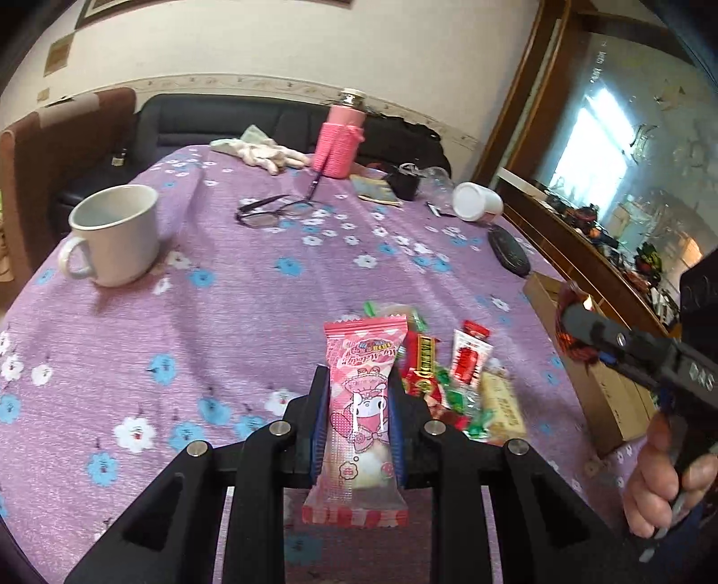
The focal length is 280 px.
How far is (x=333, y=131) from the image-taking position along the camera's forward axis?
0.449m

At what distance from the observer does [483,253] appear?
445mm

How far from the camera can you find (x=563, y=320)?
4.88 inches

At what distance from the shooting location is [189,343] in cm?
16.1

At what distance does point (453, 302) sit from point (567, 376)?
0.189m

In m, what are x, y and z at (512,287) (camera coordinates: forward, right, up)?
(0.384, 0.243, 0.023)

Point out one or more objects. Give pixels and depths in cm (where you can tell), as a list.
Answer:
- purple flowered tablecloth (251, 288): 22.3 cm
- white jar (476, 202): 51.7 cm
- pink-sleeved flask (339, 135): 45.3 cm
- black remote (510, 256): 42.1 cm
- white mug (115, 234)
- pink cartoon snack packet (359, 404): 10.3 cm

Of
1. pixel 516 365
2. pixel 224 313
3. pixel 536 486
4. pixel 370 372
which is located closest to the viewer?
pixel 536 486

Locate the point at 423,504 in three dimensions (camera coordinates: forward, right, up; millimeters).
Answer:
(130, 40, -121)

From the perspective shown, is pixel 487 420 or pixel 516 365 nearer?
pixel 487 420

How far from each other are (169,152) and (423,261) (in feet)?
4.660

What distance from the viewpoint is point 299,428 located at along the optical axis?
0.079m

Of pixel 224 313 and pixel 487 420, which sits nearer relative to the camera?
pixel 487 420

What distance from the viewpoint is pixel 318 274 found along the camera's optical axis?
265mm

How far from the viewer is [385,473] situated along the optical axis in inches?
3.31

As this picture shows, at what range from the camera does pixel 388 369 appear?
0.111 m

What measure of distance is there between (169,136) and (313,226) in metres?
1.341

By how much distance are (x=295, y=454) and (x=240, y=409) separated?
92mm
